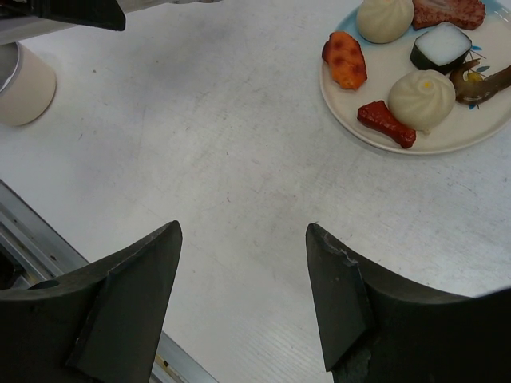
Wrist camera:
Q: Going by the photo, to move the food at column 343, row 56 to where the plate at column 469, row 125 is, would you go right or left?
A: right
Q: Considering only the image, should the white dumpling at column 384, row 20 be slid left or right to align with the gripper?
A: left
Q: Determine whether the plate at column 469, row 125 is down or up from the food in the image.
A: down
